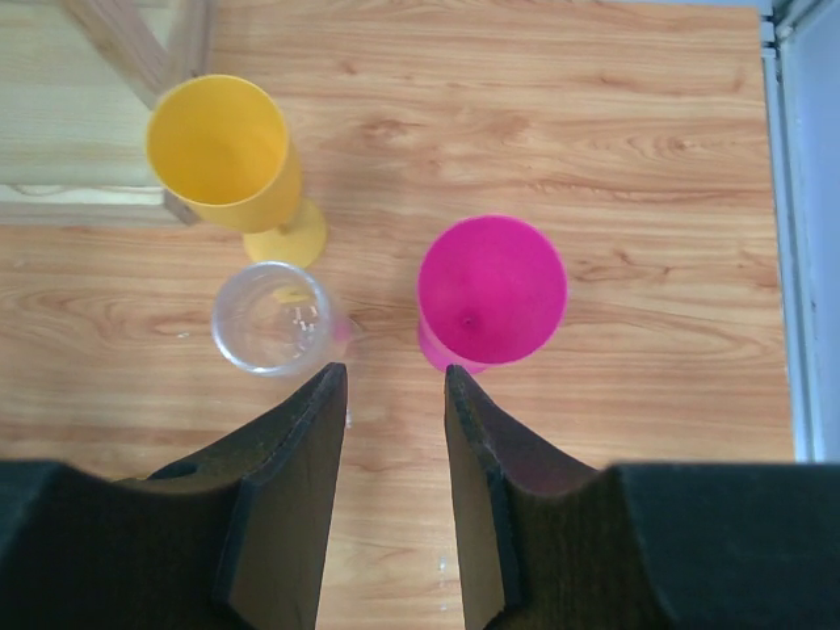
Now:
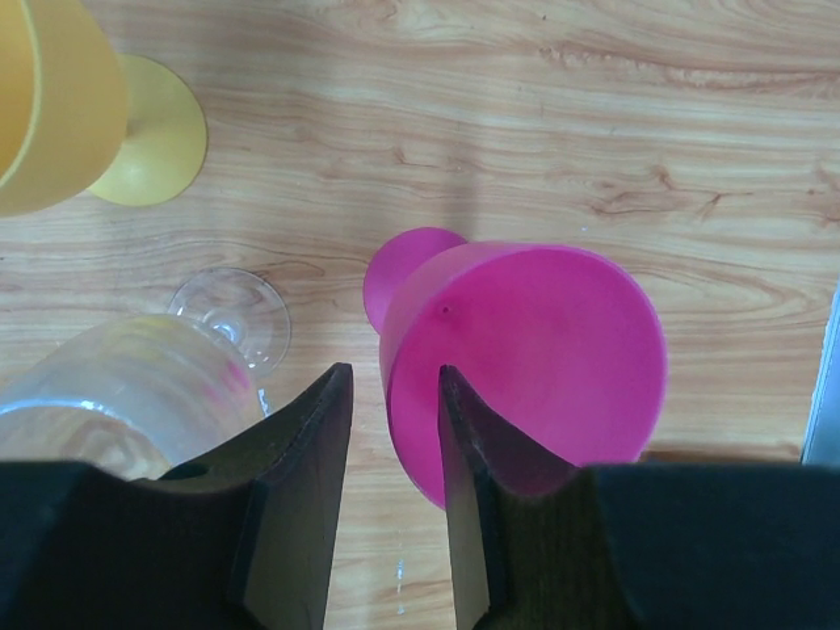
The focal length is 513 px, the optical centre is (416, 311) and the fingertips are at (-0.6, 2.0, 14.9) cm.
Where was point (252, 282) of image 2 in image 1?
[345, 322]
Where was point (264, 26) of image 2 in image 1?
[364, 178]
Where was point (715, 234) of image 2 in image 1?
[672, 295]
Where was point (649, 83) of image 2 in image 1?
[602, 200]
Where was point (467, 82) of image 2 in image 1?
[482, 202]
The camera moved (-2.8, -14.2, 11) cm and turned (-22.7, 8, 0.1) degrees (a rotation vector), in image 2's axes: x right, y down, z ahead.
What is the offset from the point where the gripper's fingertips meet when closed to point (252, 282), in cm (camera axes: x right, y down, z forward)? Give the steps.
Match in image 1: (345, 322)
Lens distortion: small
Corrected for the turn = (345, 322) rotated by (22.7, -8, -0.1) degrees = (261, 106)
Parallax in y = 106 - 282 = -176 px
Pixels from centre = 106 - 311 = -205 px
Depth = (focal length * move down - pixels from centre * move ahead) / parallax = (513 * (-14.2) - (-205) * 11) / (-176) = (-7284.6 - (-2255)) / (-176) = -5029.6 / (-176) = 28.6 cm
Right of the camera = (x - centre x) * depth / focal length = (252 - 416) * 28.6 / 513 = -9.1 cm
Down from the camera = (y - centre y) * depth / focal length = (282 - 311) * 28.6 / 513 = -1.6 cm
Offset = (right, down, depth) - fingertips = (-9.1, -1.6, 28.6) - (-0.6, 2.0, 14.9) = (-8.5, -3.6, 13.7) cm
Between the fingers? no
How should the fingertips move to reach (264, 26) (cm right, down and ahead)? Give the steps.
Match in image 1: (364, 178)
Lens distortion: small
Corrected for the turn = (364, 178) rotated by (22.7, -8, -0.1) degrees = (269, -87)
Parallax in y = -87 - 26 = -113 px
Pixels from centre = -87 - 311 = -398 px
Depth = (focal length * move down - pixels from centre * move ahead) / parallax = (513 * (-14.2) - (-398) * 11) / (-113) = (-7284.6 - (-4378)) / (-113) = -2906.6 / (-113) = 25.7 cm
Right of the camera ~ -7.7 cm
Down from the camera ~ -14.5 cm
Offset = (right, down, depth) - fingertips = (-7.7, -14.5, 25.7) - (-0.6, 2.0, 14.9) = (-7.1, -16.5, 10.8) cm
Between the fingers? no
